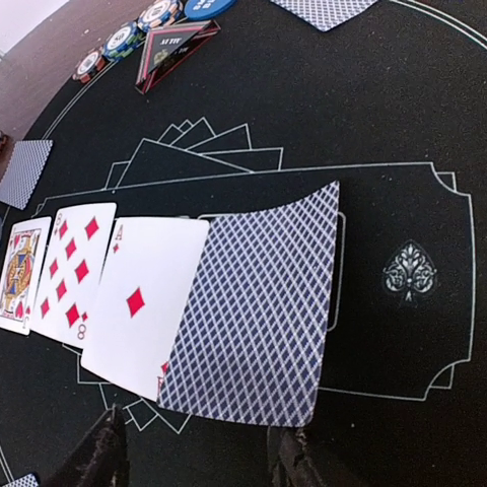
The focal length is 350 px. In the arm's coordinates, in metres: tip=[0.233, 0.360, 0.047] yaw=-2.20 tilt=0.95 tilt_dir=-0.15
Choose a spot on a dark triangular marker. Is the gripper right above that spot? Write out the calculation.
Dark triangular marker: pixel (169, 45)
Where the gripper would land: (222, 419)
Offset right in the image ≈ -0.034 m
Offset up in the image ≈ 0.222 m
Image right, in the arm's axes = (cos(yaw), sin(yaw)) = (cos(-2.20), sin(-2.20)) = (-0.589, -0.808)
Image up, in the arm's axes = (-sin(yaw), cos(yaw)) = (0.808, -0.589)
Move = offset right × image right + offset up × image up = -0.034 × (-0.589, -0.808) + 0.222 × (0.808, -0.589) = (0.199, -0.103) m
Target = tip + move = (0.233, 0.360) + (0.199, -0.103) = (0.432, 0.257) m
Length of the move = √(0.199² + (-0.103)²) = 0.224 m
Lined up (within 0.02 m)? 0.224 ≥ 0.02, so no
